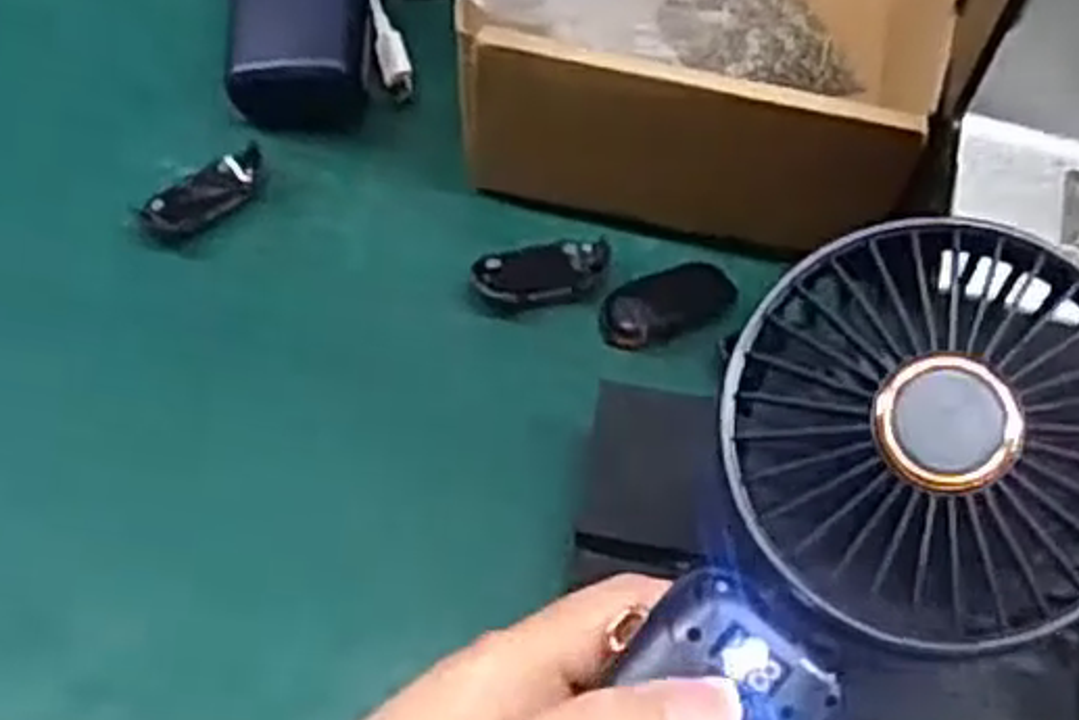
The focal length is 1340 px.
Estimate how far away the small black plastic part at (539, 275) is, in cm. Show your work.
Edge pixels: (469, 287), (610, 264)
Physical span ≈ 4.3 cm
Apparent span = √((610 − 469)² + (287 − 264)²) = 143 px
Distance from the camera = focal length × physical span ÷ apparent span = 1340 × 4.3 ÷ 143 = 40.3 cm
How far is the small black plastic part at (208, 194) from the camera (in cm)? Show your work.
Edge pixels: (142, 232), (264, 167)
Physical span ≈ 4.2 cm
Apparent span = √((264 − 142)² + (232 − 167)²) = 138 px
Distance from the camera = focal length × physical span ÷ apparent span = 1340 × 4.2 ÷ 138 = 40.8 cm
